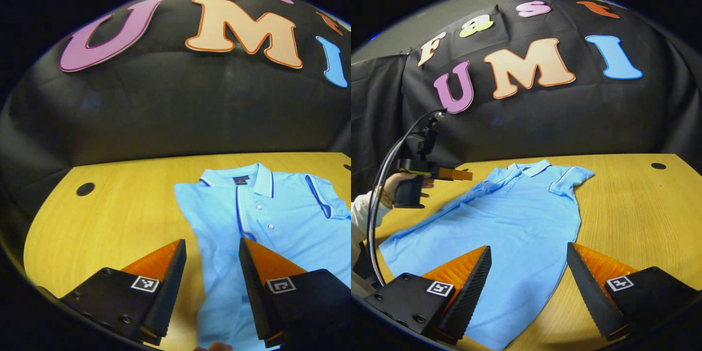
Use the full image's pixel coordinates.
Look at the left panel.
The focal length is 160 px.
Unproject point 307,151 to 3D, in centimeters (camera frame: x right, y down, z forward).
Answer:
(47.1, -10.7, 41.6)

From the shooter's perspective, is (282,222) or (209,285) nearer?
(209,285)

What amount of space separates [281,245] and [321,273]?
149mm

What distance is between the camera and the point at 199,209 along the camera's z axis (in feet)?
0.828

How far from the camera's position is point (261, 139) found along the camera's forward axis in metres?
0.393

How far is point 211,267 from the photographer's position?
0.160 metres

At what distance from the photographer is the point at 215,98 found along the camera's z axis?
1.065 ft

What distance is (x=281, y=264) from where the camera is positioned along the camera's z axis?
0.073 m

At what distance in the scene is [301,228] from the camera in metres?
0.178

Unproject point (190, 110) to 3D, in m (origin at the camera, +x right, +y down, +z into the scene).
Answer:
(0.028, -0.179, 0.349)

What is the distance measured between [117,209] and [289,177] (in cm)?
38.2

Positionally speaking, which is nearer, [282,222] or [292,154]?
[282,222]

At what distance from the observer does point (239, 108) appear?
0.338 metres

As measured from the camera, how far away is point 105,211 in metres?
0.270

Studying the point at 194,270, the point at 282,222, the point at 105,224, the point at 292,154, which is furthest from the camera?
the point at 292,154

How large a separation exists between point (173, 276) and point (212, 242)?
4.90 inches

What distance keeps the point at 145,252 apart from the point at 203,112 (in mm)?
350
